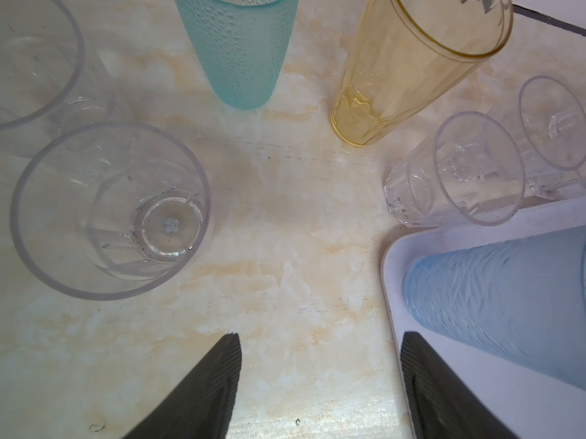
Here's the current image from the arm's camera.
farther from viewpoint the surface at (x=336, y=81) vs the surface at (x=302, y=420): The surface at (x=336, y=81)
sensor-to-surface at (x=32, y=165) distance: 12.8 cm
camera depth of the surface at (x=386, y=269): 22.9 cm
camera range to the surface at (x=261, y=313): 21.8 cm
